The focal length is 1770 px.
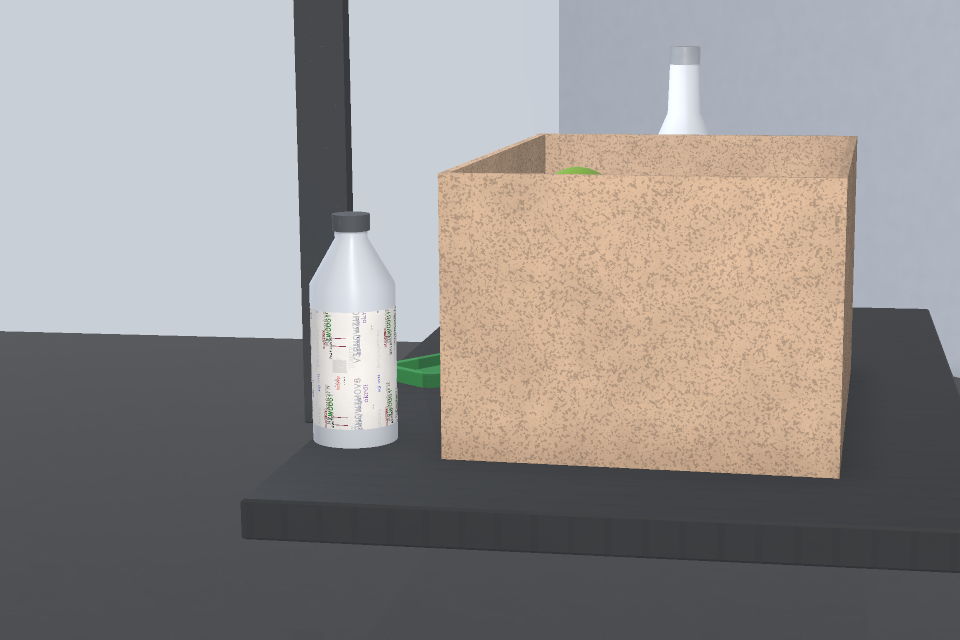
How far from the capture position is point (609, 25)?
6.84 m

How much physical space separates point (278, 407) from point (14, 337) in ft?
5.25

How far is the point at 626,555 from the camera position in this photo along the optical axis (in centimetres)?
121.2

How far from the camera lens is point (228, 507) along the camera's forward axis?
13.930 feet

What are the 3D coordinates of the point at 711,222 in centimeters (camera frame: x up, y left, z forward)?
(7.1, -16.8, 128.4)

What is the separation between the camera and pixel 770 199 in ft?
4.17

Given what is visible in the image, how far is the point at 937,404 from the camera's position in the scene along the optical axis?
1.53m

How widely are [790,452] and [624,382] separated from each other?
13.2cm

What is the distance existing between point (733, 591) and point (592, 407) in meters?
2.37

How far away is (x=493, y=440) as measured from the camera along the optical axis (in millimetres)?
1350

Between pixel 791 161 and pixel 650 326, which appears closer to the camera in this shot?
pixel 650 326

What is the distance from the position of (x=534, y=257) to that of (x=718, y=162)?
40.7 centimetres

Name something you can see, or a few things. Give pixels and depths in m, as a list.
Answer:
- bottle (353, 341): 1.381 m

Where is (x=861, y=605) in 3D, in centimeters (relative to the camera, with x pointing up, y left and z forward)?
(-56.8, -75.8, 352.0)

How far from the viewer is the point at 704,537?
120.0cm

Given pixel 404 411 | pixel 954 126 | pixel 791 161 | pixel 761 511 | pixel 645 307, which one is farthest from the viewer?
pixel 954 126

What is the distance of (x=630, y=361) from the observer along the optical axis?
4.314ft

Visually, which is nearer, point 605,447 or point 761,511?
point 761,511
